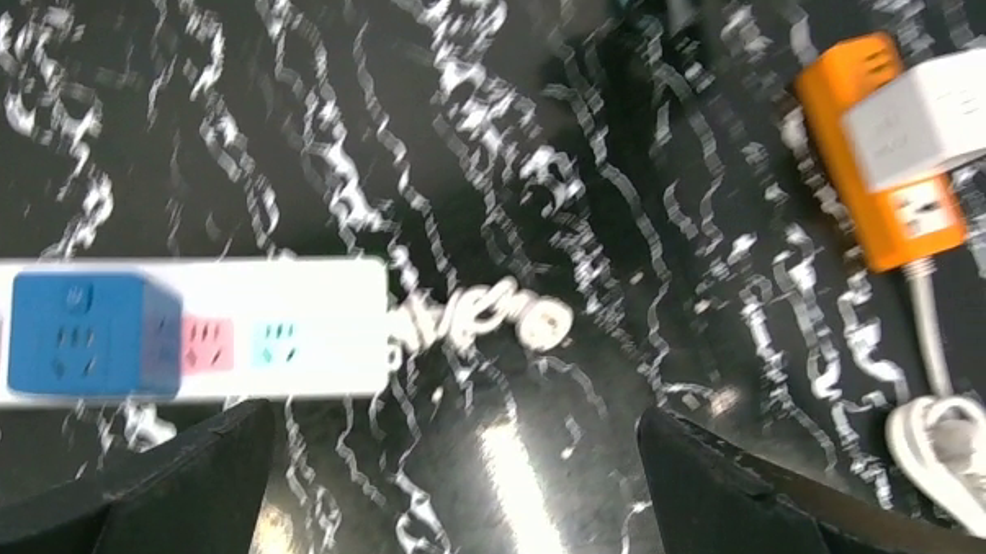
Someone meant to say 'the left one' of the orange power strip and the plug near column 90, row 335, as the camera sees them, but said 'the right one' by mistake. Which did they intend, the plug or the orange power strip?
the plug

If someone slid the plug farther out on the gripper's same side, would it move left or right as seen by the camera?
left

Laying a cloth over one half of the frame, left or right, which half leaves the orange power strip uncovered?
left

